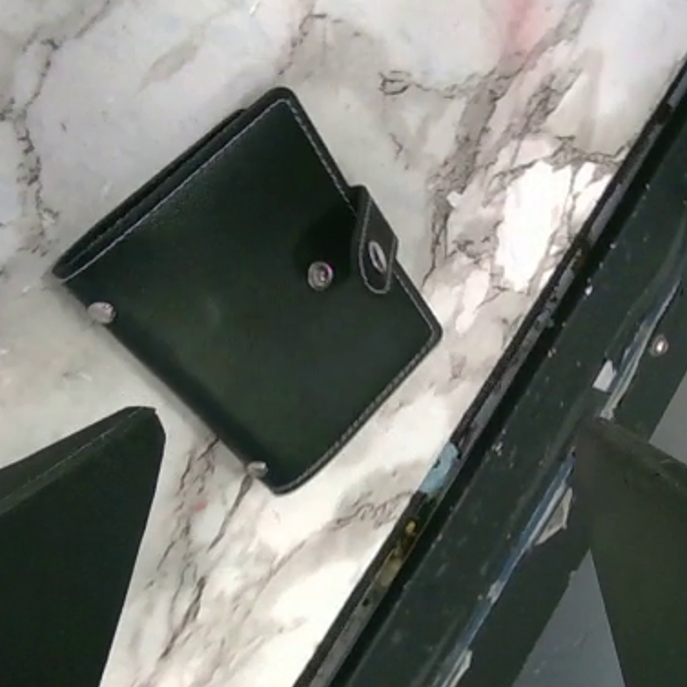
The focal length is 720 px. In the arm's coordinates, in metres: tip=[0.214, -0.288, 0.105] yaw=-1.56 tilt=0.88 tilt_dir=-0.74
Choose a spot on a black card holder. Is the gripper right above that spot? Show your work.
Black card holder: pixel (246, 274)
Spot straight below the gripper: (204, 358)
Error right in the image: about 0.014 m
Error up in the image: about 0.023 m
Image right, in the arm's axes = (cos(yaw), sin(yaw)) = (cos(-1.56), sin(-1.56)) = (0.011, -1.000)
Image up, in the arm's axes = (-sin(yaw), cos(yaw)) = (1.000, 0.011)
Move = error right * image right + error up * image up = 0.014 * (0.011, -1.000) + 0.023 * (1.000, 0.011) = (0.023, -0.014) m
Target = tip + move = (0.214, -0.288) + (0.023, -0.014) = (0.237, -0.302) m
Distance to move = sqrt(0.023^2 + (-0.014)^2) = 0.027 m
Lined up (within 0.02 m)? 0.027 >= 0.02, so no
